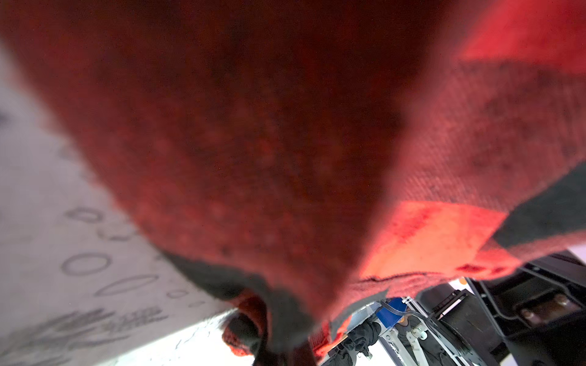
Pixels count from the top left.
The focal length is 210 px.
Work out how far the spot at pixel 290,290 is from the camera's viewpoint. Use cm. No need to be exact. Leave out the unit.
7
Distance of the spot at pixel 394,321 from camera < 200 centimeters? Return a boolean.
True
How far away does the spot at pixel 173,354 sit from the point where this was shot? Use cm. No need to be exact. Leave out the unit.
8
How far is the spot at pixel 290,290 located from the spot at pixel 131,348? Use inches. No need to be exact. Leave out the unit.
2
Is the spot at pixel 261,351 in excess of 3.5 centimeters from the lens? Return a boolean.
True
